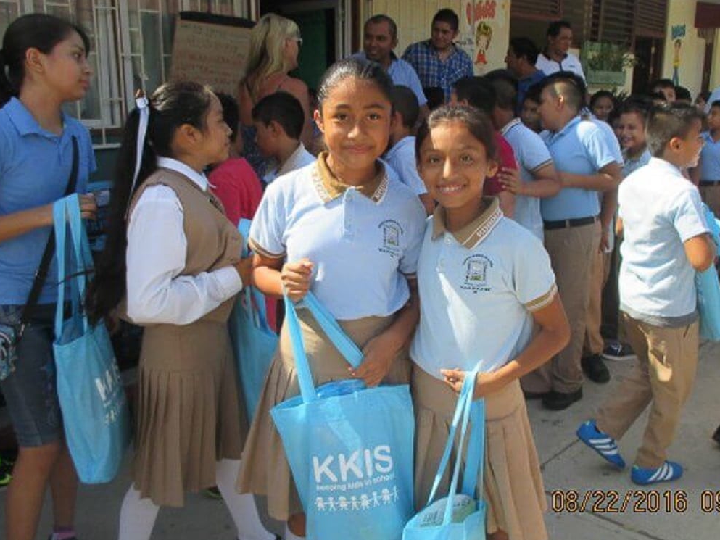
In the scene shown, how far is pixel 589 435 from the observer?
3034 mm

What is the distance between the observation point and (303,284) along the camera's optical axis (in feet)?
5.62

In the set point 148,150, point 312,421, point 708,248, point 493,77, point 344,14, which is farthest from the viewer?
point 344,14

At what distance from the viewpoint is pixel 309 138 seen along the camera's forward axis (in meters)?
3.79

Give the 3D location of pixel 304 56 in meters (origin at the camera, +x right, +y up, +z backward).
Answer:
(-0.46, 1.78, -5.97)

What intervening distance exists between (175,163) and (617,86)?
8415mm

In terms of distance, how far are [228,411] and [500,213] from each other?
1064 millimetres

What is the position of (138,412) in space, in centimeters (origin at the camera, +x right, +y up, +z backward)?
(-66, -42, -215)

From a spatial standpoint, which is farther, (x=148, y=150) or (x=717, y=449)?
(x=717, y=449)

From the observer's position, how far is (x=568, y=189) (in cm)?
366

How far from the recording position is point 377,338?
5.87 feet

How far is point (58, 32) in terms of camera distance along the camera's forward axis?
6.95 feet

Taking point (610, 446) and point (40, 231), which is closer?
point (40, 231)

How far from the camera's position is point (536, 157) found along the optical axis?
11.3 feet

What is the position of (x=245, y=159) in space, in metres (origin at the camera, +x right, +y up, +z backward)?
(-0.49, 0.48, -3.11)

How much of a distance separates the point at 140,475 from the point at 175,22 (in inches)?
126

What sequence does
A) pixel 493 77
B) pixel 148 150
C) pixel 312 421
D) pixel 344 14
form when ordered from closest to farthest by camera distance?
pixel 312 421
pixel 148 150
pixel 493 77
pixel 344 14

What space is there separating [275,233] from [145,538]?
1.03m

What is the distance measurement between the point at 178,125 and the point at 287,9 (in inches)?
172

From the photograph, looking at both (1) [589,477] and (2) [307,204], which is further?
(1) [589,477]

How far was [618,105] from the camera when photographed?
4.77m

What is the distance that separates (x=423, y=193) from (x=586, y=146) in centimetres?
131

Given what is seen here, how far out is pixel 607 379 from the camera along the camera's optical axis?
4.06 meters
